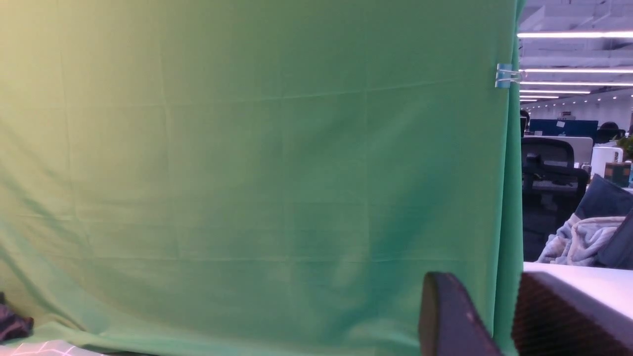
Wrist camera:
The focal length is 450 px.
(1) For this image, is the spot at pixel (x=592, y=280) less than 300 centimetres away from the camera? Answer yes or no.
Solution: yes
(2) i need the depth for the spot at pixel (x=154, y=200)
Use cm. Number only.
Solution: 74.9
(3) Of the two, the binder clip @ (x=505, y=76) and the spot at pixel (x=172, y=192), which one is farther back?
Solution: spot at pixel (x=172, y=192)
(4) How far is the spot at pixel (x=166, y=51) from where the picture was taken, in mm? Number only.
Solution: 699
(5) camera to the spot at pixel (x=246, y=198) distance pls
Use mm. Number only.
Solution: 719
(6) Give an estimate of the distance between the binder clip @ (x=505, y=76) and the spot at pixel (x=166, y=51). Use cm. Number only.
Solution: 50.0
